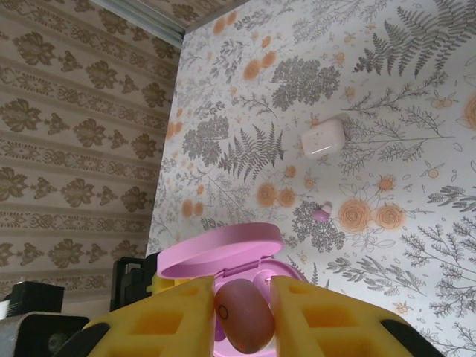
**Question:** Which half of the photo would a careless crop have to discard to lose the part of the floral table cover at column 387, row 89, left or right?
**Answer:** right

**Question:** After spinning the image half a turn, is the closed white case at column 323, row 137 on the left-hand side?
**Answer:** yes

